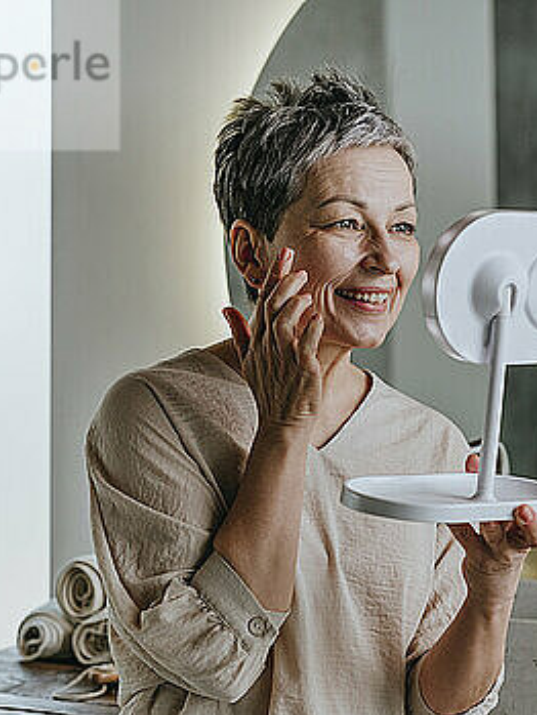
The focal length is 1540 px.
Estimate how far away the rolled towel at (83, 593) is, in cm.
238.1
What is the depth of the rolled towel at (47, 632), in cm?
243.9
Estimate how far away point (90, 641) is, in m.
2.359
